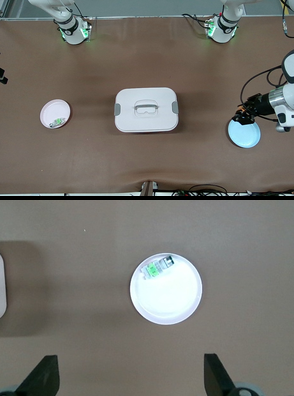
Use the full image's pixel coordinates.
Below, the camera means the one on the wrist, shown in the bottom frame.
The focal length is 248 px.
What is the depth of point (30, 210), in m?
0.646
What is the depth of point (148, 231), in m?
0.643
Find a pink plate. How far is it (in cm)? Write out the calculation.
Position in the image: (166, 298)
Edges: (129, 289), (201, 289)
Apparent size = 201 - 129 = 72 px
True size ≈ 18.6 cm
Depth = focal length · true size / apparent size = 248 · 18.6 / 72 = 64.1 cm
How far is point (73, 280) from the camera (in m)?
0.655
